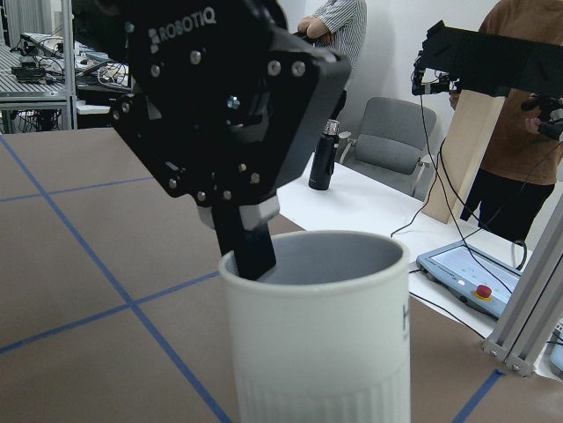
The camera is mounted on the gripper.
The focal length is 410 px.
Input: depth from camera for the spot at (342, 355)
Output: 18.5 centimeters.
Input: depth from camera for the spot at (485, 127)
Output: 115.7 centimeters.
Input: Quick one: the spot at (473, 385) or the spot at (269, 301), which is farther out from the camera?
Output: The spot at (473, 385).
Input: depth of the spot at (345, 17)
Output: 227.5 centimeters.
Input: How far off is the spot at (29, 281) from whoever took this picture?
Output: 59.7 centimeters.
